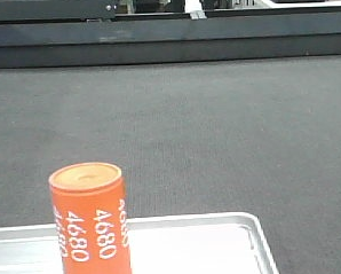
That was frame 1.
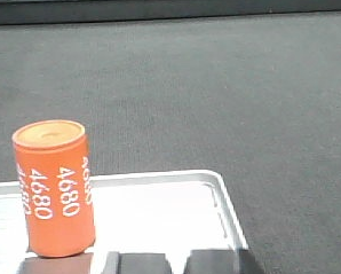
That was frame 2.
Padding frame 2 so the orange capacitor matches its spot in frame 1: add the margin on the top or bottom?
top

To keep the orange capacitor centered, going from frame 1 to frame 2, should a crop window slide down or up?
up

